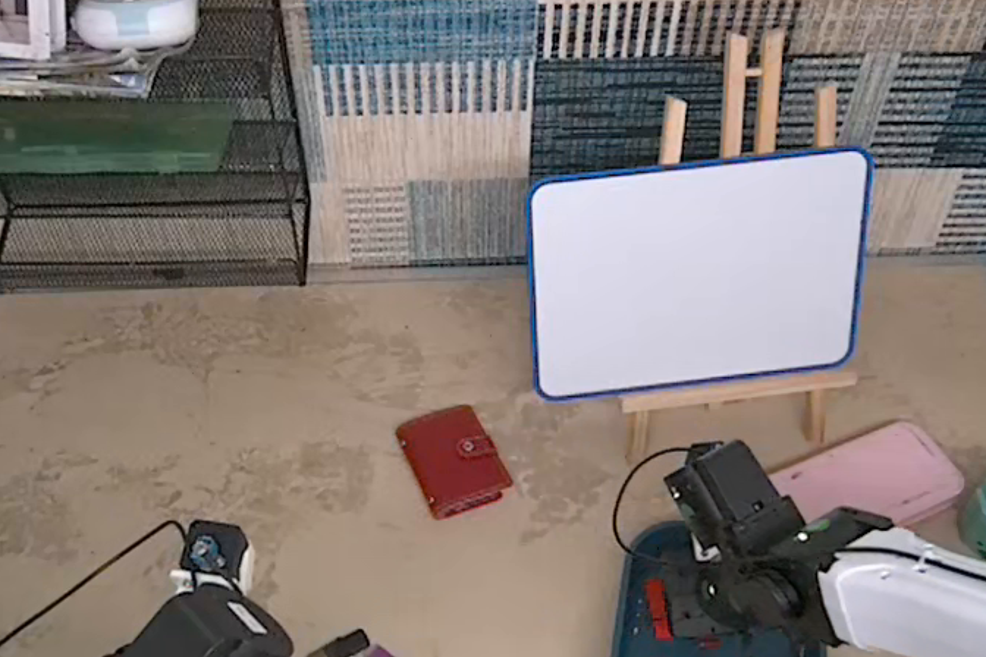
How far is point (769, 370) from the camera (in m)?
1.044
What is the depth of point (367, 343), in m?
1.170
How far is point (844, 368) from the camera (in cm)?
104.3
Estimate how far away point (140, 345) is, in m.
1.174
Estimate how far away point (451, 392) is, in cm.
113.4
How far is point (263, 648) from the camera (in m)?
0.521
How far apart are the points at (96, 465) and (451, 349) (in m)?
0.373
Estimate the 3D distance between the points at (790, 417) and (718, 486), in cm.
39.0
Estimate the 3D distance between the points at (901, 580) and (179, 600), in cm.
38.9
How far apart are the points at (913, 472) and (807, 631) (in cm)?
41.3
